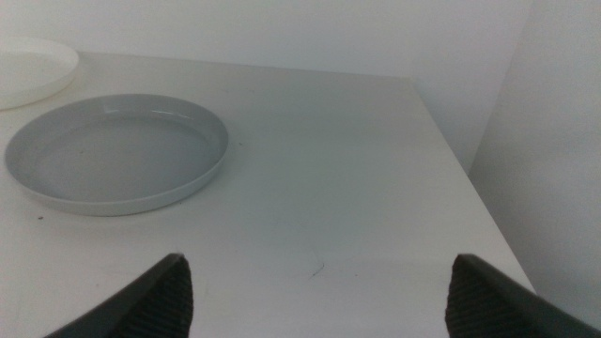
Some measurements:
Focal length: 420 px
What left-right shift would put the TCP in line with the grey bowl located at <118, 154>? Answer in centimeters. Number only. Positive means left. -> 17.8
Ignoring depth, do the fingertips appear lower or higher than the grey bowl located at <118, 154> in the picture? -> lower
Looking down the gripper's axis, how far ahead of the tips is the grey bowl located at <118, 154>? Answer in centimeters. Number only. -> 27.8
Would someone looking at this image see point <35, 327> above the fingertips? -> no
